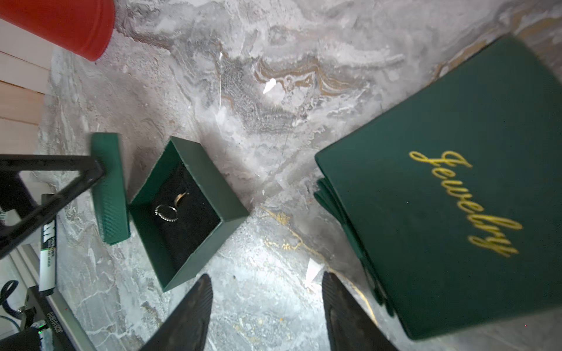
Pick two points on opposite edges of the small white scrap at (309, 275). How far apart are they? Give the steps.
Physical size ≈ 1.8 cm
Edge pixels: (305, 286), (316, 262)
Size in the image = √((316 − 305)² + (286 − 262)²) = 26 px
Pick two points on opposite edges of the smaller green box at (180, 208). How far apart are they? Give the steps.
Physical size ≈ 8.8 cm
Edge pixels: (140, 237), (223, 178)
Size in the image = √((223 − 140)² + (237 − 178)²) = 102 px
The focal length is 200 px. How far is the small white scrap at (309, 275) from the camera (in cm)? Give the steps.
Depth = focal length × physical size / size in the image = 200 × 1.8 / 26 = 13.8 cm
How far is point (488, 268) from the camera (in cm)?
7.1
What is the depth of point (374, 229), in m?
0.088
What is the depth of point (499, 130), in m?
0.073
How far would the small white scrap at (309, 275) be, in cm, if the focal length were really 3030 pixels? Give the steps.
Depth = focal length × physical size / size in the image = 3030 × 1.8 / 26 = 209.8 cm
